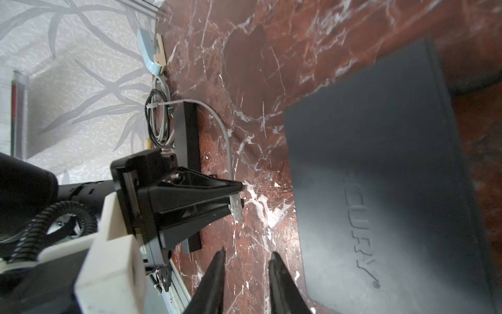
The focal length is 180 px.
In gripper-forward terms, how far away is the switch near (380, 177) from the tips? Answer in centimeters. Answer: 3.2cm
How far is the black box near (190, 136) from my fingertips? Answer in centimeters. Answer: 29.4cm
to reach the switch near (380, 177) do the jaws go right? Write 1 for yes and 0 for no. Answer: 1
